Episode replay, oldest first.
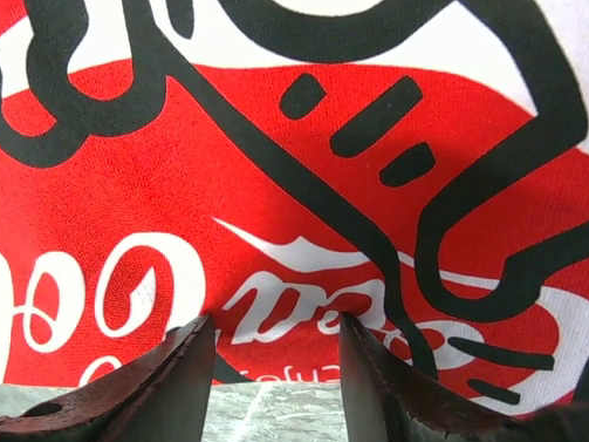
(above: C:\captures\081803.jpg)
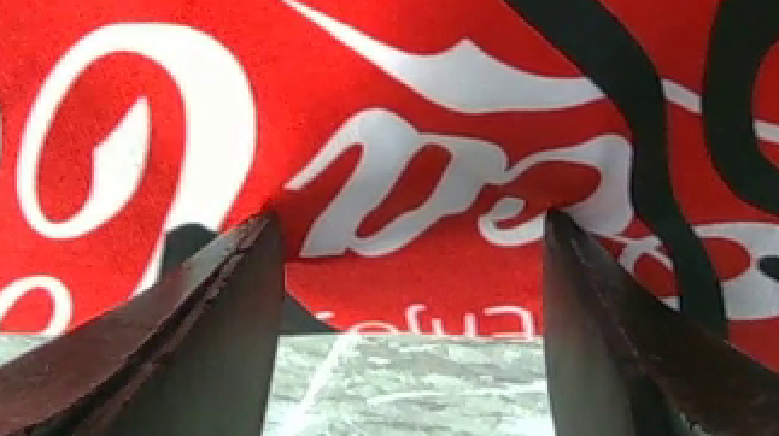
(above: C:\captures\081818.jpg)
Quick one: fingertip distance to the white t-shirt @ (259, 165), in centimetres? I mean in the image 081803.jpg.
~5.7 cm.
